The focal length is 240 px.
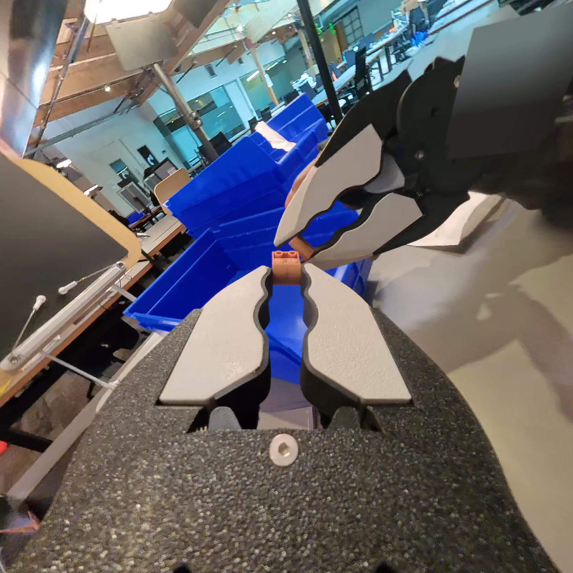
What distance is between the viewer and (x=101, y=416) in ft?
0.195

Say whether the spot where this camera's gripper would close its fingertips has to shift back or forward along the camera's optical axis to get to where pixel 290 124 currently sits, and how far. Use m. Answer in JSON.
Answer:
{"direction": "forward", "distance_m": 0.330}

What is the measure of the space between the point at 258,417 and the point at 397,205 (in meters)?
0.257

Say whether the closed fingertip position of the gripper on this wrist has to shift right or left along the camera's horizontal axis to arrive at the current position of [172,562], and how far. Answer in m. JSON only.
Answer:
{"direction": "left", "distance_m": 0.017}

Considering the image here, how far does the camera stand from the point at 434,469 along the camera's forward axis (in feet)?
0.153

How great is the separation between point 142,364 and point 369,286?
31.4cm

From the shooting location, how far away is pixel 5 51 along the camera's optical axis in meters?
2.733

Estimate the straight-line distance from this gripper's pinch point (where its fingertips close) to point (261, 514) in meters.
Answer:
0.114

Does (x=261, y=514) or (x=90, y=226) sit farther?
(x=90, y=226)

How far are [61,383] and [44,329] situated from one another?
318.4 centimetres

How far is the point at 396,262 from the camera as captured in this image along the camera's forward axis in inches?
13.78

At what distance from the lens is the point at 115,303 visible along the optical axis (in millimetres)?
1461

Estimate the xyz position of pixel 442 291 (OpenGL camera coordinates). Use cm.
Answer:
(18.3, -0.5, -28.2)

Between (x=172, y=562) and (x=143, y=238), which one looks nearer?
(x=172, y=562)

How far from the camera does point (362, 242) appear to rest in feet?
0.534

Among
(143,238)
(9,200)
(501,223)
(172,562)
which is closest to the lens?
(172,562)

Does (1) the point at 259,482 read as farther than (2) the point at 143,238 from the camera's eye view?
No

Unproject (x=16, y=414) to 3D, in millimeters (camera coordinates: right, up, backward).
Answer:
(-1372, -650, -1222)

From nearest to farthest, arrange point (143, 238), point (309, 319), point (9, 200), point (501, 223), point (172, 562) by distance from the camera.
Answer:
point (172, 562) → point (309, 319) → point (501, 223) → point (9, 200) → point (143, 238)

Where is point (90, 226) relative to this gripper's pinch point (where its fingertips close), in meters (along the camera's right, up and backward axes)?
(-0.355, 0.100, -0.292)

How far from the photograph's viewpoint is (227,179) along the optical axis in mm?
380

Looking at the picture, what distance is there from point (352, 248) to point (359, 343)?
0.098 m

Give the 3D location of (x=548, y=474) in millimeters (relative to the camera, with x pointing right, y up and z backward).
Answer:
(168, -121, -154)

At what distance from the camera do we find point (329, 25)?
4.964m

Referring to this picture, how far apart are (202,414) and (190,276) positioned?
1.299 ft

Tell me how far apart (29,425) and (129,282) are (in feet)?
6.958

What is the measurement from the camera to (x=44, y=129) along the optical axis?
194.48 inches
